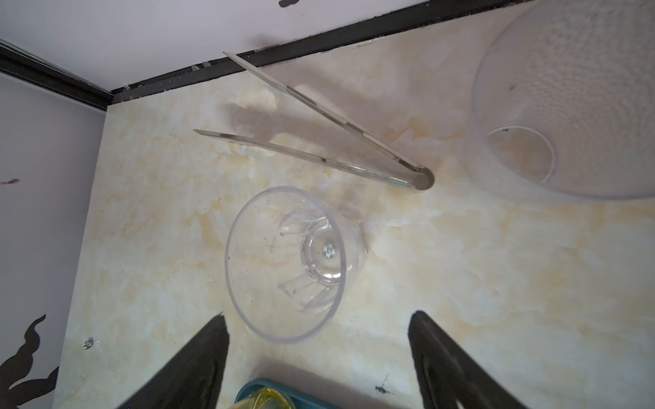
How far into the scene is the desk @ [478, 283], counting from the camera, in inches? about 6.6 in
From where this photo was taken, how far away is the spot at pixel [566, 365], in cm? about 14.4 cm
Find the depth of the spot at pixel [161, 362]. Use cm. about 29.3 cm
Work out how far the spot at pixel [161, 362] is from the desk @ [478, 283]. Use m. about 0.369 m
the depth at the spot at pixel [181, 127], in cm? about 34.3 cm
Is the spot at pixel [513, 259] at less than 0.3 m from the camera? yep
